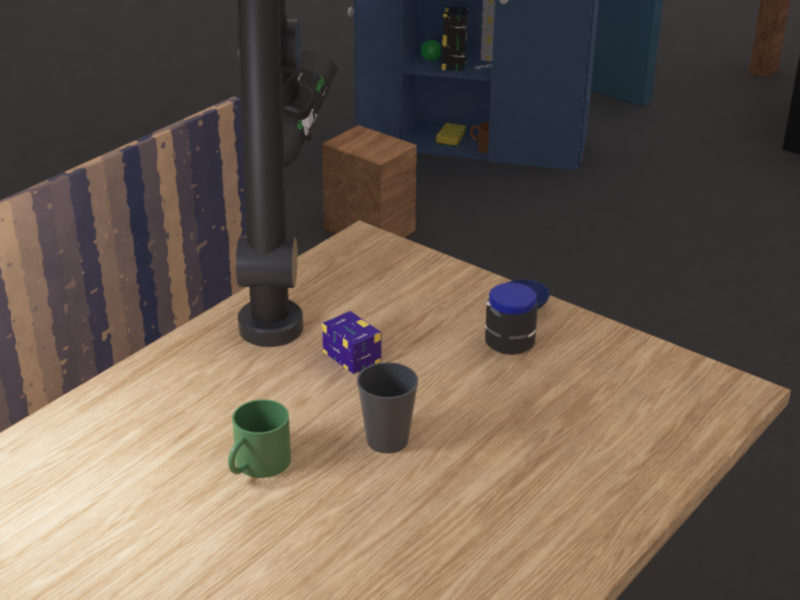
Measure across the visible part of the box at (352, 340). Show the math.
Physical size ≈ 8.0 cm
Opposite edges: (337, 362), (366, 322)
Apparent size = √((366 - 337)² + (362 - 322)²) = 49 px
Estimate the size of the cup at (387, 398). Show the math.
Physical size ≈ 13.4 cm
Opposite edges: (387, 362), (387, 453)
Apparent size = 453 - 362 = 91 px
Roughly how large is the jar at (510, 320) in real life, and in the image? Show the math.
Physical size ≈ 11.7 cm
Opposite edges: (509, 354), (513, 283)
Apparent size = √((513 - 509)² + (354 - 283)²) = 71 px
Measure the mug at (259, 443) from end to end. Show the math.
Physical size ≈ 11.4 cm
Opposite edges: (259, 399), (259, 477)
Apparent size = 477 - 399 = 78 px
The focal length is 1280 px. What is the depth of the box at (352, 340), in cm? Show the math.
Depth = focal length · physical size / apparent size = 1280 · 8.0 / 49 = 209.0 cm
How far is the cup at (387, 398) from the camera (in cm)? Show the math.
Depth = focal length · physical size / apparent size = 1280 · 13.4 / 91 = 188.5 cm
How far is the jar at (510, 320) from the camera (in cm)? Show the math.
Depth = focal length · physical size / apparent size = 1280 · 11.7 / 71 = 210.9 cm
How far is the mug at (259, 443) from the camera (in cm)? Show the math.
Depth = focal length · physical size / apparent size = 1280 · 11.4 / 78 = 187.1 cm
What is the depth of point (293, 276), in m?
2.084
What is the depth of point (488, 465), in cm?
187.5
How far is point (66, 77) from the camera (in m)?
4.701
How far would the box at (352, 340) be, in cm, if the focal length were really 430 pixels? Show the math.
Depth = focal length · physical size / apparent size = 430 · 8.0 / 49 = 70.2 cm
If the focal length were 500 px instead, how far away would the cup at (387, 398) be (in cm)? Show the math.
Depth = focal length · physical size / apparent size = 500 · 13.4 / 91 = 73.6 cm
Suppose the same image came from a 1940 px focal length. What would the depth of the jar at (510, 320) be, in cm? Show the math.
Depth = focal length · physical size / apparent size = 1940 · 11.7 / 71 = 319.7 cm
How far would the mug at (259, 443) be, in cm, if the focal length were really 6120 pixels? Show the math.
Depth = focal length · physical size / apparent size = 6120 · 11.4 / 78 = 894.5 cm
